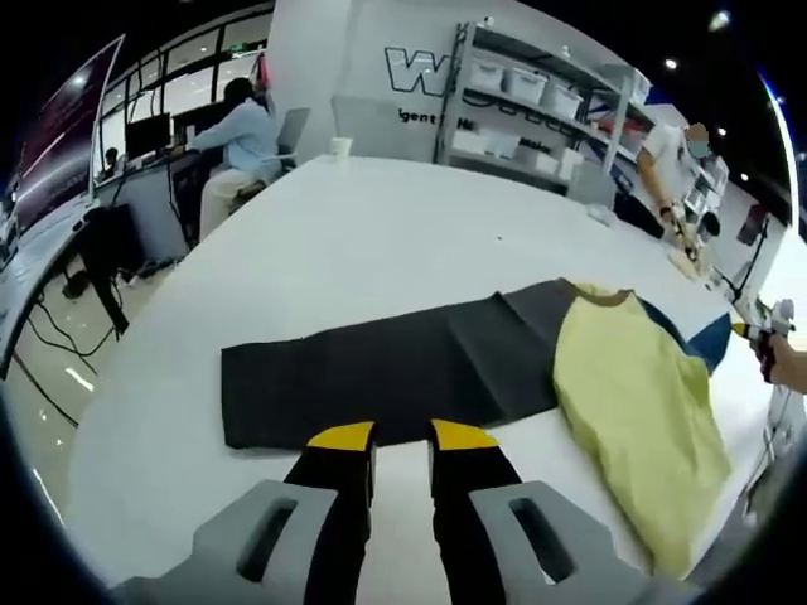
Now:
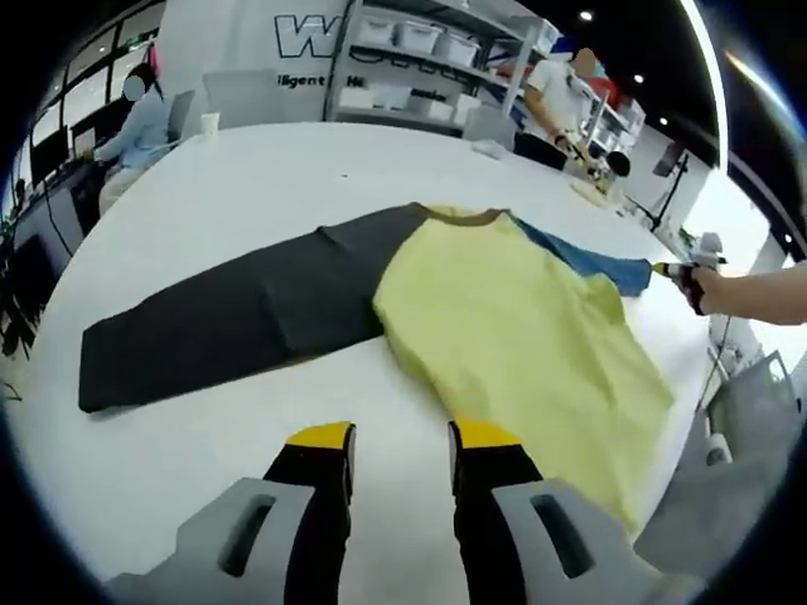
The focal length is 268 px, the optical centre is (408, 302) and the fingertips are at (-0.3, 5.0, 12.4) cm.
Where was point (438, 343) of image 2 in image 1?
[597, 417]
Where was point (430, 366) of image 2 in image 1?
[600, 439]
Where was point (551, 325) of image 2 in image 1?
[661, 404]
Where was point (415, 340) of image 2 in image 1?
[588, 416]
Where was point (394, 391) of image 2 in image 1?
[558, 454]
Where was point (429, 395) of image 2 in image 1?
[589, 460]
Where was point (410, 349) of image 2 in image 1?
[587, 424]
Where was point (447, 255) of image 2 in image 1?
[594, 334]
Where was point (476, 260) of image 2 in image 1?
[615, 341]
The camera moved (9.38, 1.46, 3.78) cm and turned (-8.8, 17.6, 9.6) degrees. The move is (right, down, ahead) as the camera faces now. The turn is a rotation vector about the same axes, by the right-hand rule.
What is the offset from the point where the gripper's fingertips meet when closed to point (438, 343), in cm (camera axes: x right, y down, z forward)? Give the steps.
Match in image 1: (597, 417)
Lens distortion: too large to triangulate
Depth by eye ≈ 19.5 cm
Right of the camera = (x - centre x) · depth / focal length = (438 - 408) · 19.5 / 268 = 2.2 cm
Down from the camera = (y - centre y) · depth / focal length = (343 - 302) · 19.5 / 268 = 3.0 cm
From the fingertips = (right, down, depth) - fingertips = (2.2, 3.0, 19.5) - (-0.3, 5.0, 12.4) = (2.5, -2.0, 7.1) cm
Between the fingers? no
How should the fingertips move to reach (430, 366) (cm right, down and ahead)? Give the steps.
Match in image 1: (600, 439)
Lens distortion: too large to triangulate
Depth by eye ≈ 17.9 cm
Right of the camera = (x - centre x) · depth / focal length = (430 - 408) · 17.9 / 268 = 1.5 cm
Down from the camera = (y - centre y) · depth / focal length = (366 - 302) · 17.9 / 268 = 4.3 cm
From the fingertips = (right, down, depth) - fingertips = (1.5, 4.3, 17.9) - (-0.3, 5.0, 12.4) = (1.8, -0.7, 5.5) cm
Between the fingers? no
